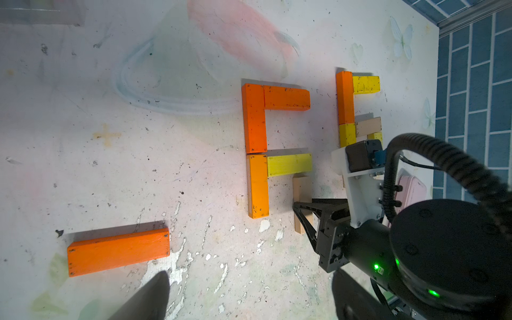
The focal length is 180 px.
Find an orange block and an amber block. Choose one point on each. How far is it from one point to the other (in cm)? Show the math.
Orange block: pixel (253, 119), depth ≈ 25.1 cm
Amber block: pixel (258, 194), depth ≈ 26.0 cm
Offset in the image plane ≈ 10.0 cm
Depth offset = 26.0 − 25.1 = 0.9 cm
Straight-line distance = √(offset in the image plane² + depth offset²) = √(10.0² + 0.9²) = 10.0 cm
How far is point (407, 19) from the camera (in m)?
0.444
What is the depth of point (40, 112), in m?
0.168
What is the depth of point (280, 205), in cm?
29.6
